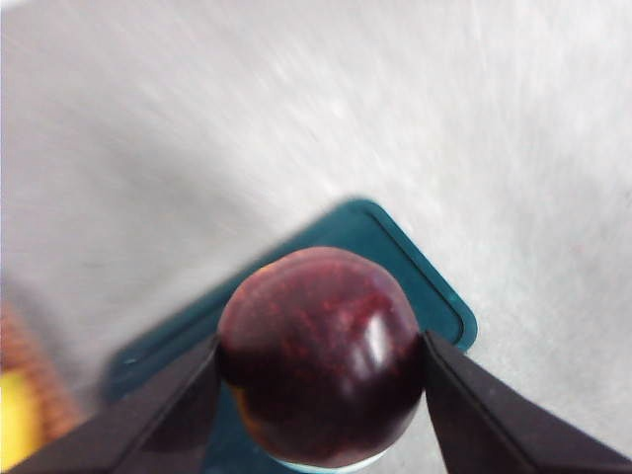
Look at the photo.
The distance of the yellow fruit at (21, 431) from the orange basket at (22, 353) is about 0.05 meters.
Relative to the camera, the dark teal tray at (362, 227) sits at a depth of 0.40 meters.
